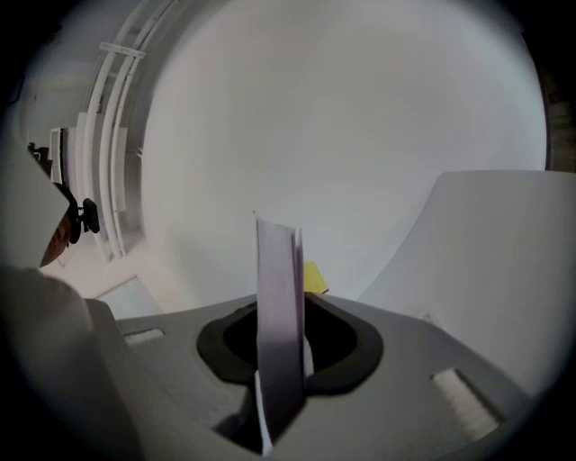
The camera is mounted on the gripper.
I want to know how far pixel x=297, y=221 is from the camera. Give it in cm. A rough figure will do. 40 centimetres
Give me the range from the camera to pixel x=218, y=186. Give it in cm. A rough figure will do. 44 centimetres
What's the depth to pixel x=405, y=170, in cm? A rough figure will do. 26 centimetres
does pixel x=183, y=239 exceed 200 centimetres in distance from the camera nope
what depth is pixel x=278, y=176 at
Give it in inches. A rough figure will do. 15 inches
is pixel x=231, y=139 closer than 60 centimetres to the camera yep
